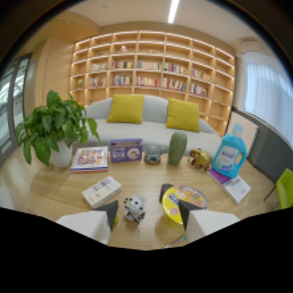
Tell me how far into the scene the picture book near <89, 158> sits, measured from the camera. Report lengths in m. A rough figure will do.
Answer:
Around 0.54m
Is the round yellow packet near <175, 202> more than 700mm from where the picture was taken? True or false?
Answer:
False
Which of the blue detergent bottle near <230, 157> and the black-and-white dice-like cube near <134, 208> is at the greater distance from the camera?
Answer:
The blue detergent bottle
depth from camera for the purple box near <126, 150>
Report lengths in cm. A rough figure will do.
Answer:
Around 56cm
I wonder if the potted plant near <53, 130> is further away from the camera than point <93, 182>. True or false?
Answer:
False
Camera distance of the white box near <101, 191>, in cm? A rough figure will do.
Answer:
Around 38cm
